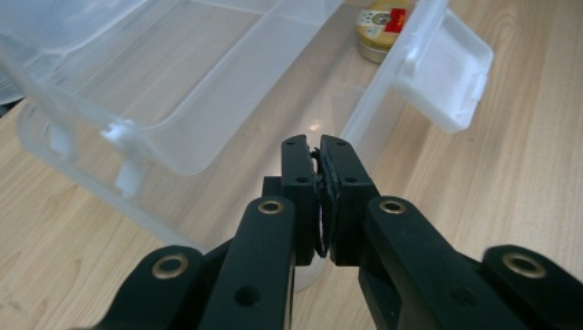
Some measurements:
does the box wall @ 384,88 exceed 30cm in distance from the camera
No.
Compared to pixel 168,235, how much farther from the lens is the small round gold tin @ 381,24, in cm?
About 4.2cm.
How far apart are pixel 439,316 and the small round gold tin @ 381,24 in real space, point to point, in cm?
About 28.0cm.
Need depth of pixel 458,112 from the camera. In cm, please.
About 16.8cm.
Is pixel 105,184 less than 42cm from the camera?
Yes.
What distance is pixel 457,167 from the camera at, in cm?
About 21.7cm.
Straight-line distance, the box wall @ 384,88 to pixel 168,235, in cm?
About 18.9cm.
